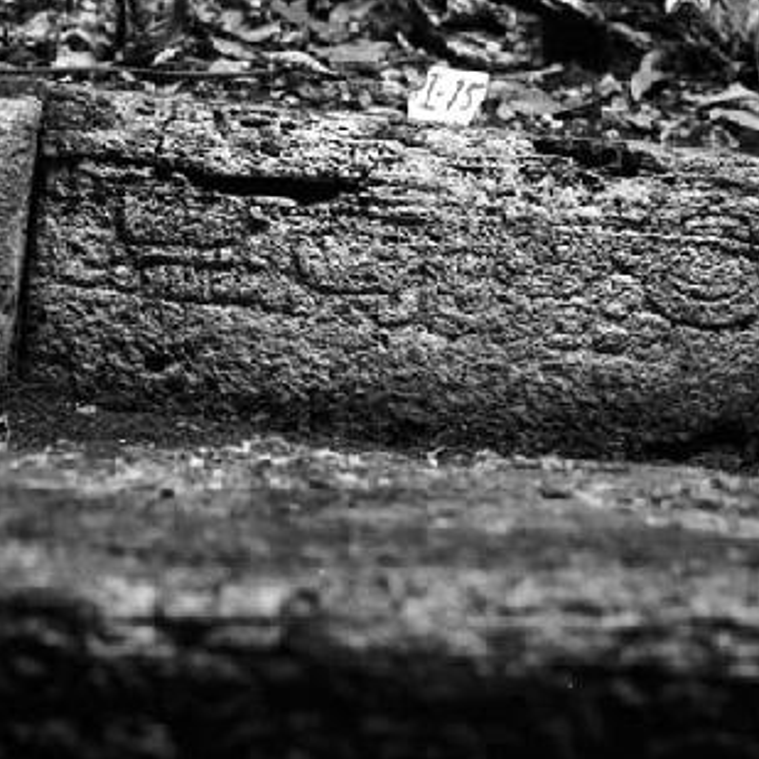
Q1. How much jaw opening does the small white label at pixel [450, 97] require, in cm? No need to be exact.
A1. 5 centimetres

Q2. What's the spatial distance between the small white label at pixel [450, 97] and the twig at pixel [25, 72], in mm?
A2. 326 millimetres

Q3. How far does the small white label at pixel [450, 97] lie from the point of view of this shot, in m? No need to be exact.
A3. 1.01 metres

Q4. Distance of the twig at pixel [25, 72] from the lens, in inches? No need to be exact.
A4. 40 inches

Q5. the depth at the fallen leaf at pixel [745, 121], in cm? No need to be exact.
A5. 104 centimetres

